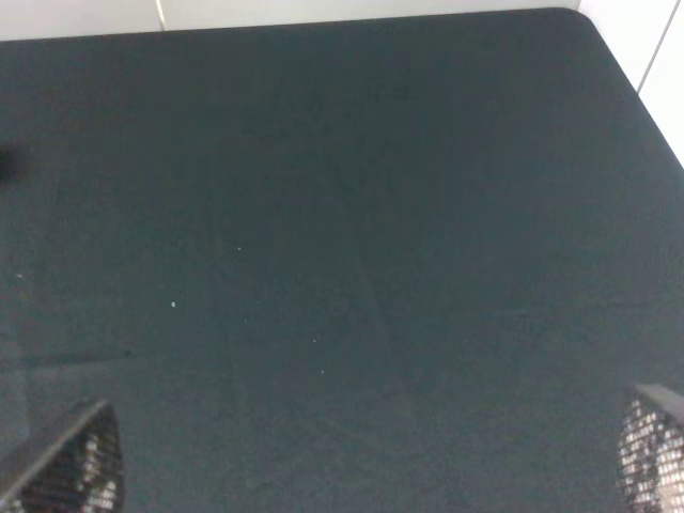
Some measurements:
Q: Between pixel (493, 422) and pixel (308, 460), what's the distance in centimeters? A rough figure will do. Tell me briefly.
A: ~11 cm
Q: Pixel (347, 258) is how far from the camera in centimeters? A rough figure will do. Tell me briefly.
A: Close to 47 cm.
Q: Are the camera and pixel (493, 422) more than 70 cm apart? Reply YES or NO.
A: NO
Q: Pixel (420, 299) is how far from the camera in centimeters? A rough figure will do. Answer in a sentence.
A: The depth is 44 cm.
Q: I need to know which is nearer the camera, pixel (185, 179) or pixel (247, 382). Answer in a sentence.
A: The closer one is pixel (247, 382).
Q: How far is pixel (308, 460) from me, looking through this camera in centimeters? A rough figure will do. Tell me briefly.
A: Maybe 37 cm.
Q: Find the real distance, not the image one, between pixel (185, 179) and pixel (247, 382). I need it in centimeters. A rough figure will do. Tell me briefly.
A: Roughly 19 cm in a straight line.
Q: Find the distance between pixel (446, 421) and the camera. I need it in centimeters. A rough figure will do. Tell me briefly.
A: About 39 cm.
